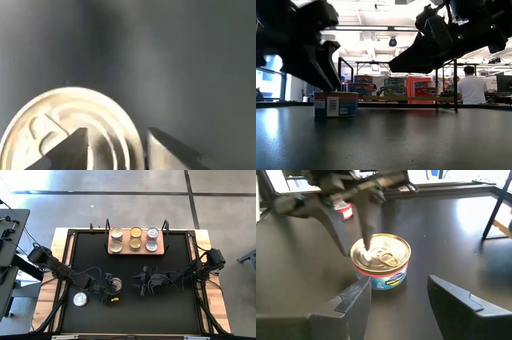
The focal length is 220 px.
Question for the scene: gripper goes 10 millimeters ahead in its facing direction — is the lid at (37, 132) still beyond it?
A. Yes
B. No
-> A
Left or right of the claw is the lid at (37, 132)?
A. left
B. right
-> A
